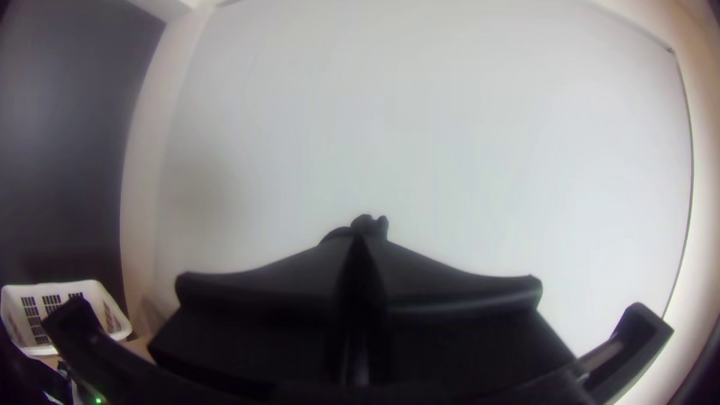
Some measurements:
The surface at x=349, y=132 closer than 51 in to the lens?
yes
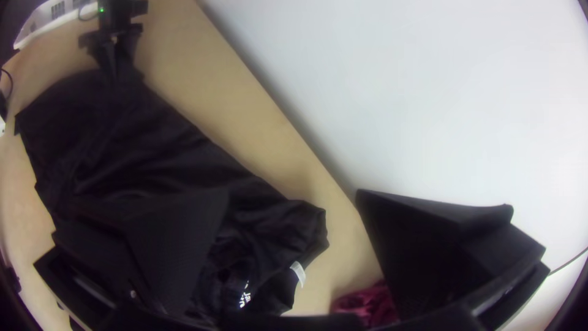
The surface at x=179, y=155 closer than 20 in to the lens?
yes
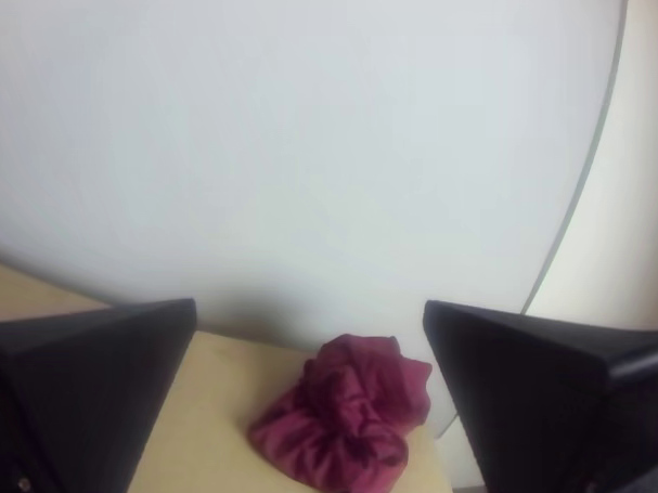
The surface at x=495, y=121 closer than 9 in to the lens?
no
